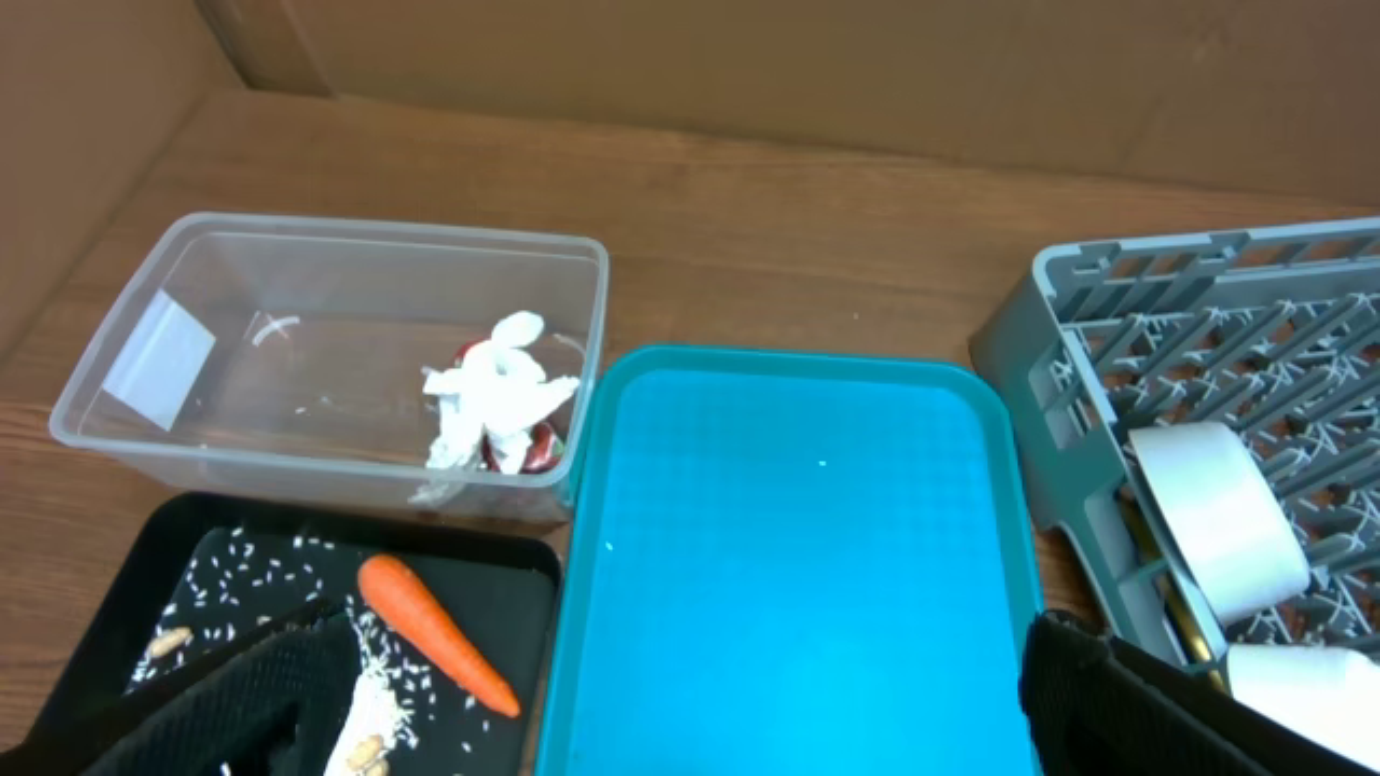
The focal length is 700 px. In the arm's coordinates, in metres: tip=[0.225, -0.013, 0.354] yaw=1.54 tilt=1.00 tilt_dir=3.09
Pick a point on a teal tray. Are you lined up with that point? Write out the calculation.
Teal tray: at (803, 604)
Spot straight below the gripper: (667, 767)
Offset right in the image ≈ 0.085 m
Offset up in the image ≈ 0.095 m
Image right, in the arm's axes = (cos(yaw), sin(yaw)) = (cos(1.54), sin(1.54)) = (0.031, 1.000)
Image up, in the arm's axes = (-sin(yaw), cos(yaw)) = (-1.000, 0.031)
Move = offset right * image right + offset up * image up = 0.085 * (0.031, 1.000) + 0.095 * (-1.000, 0.031) = (-0.092, 0.088) m
New position = tip + move = (0.225, -0.013) + (-0.092, 0.088) = (0.133, 0.075) m
Distance to move = sqrt((-0.092)^2 + 0.088^2) = 0.127 m
Lined up (within 0.02 m)? 0.127 >= 0.02, so no
